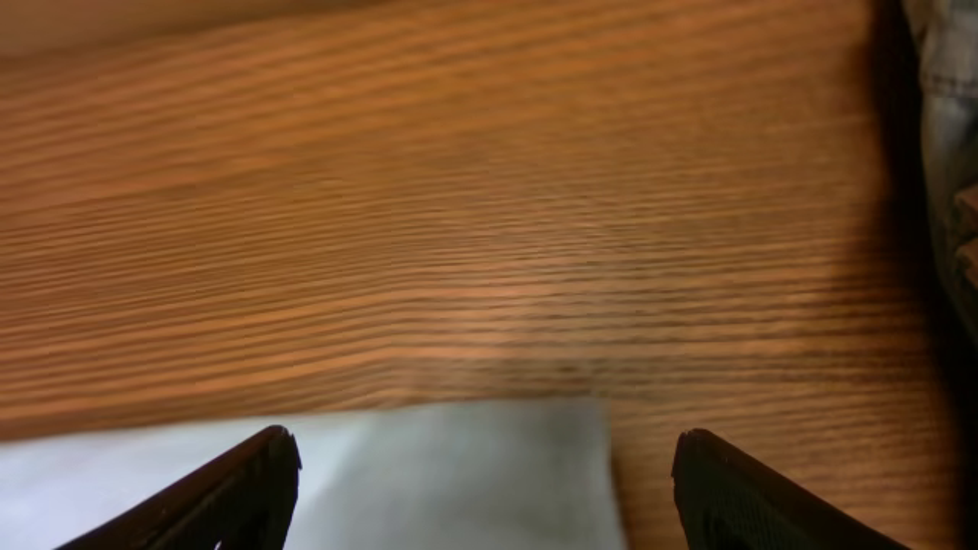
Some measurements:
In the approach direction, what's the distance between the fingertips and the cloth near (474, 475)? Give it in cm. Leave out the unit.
4.3
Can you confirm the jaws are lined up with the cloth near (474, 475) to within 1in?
No.
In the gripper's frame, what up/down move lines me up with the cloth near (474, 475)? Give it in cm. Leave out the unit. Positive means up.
-5.2
